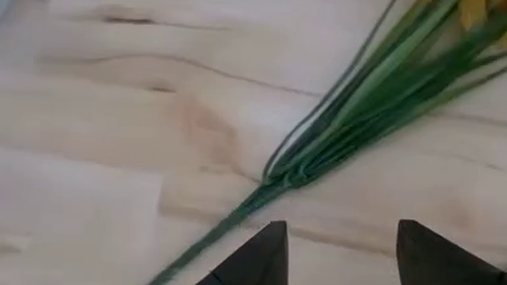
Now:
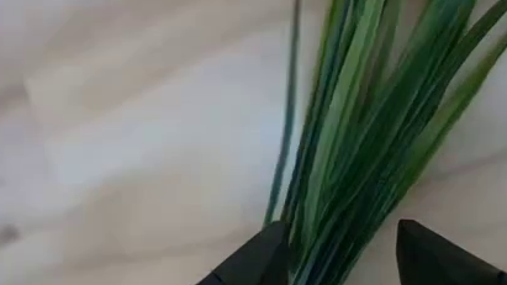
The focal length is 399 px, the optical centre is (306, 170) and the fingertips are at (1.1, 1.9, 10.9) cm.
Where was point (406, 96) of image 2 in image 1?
[427, 74]
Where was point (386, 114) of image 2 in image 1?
[410, 79]
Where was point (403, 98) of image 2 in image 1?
[425, 74]
